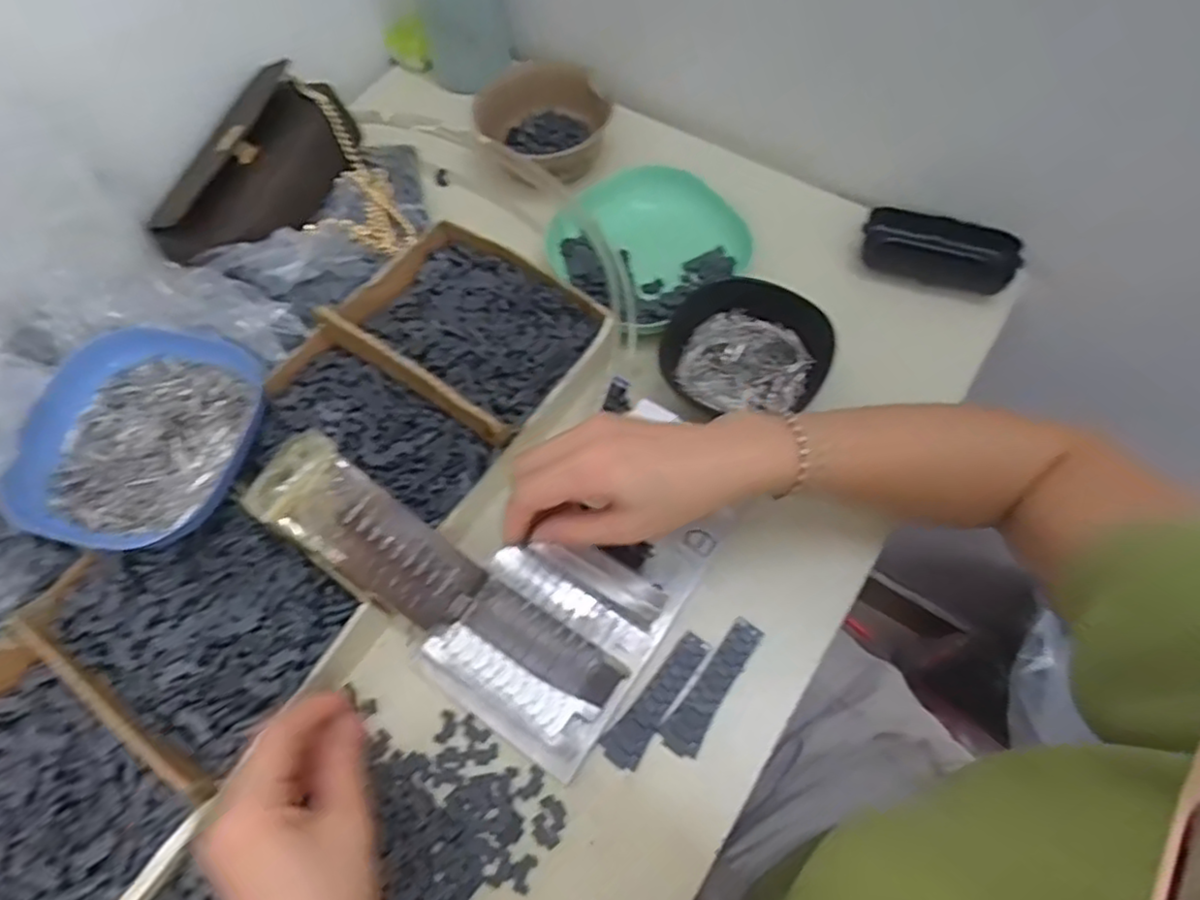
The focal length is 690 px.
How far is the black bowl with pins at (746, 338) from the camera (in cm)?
46.9
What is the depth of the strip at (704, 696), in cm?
40.6
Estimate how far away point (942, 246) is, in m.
0.497
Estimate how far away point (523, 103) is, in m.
0.547
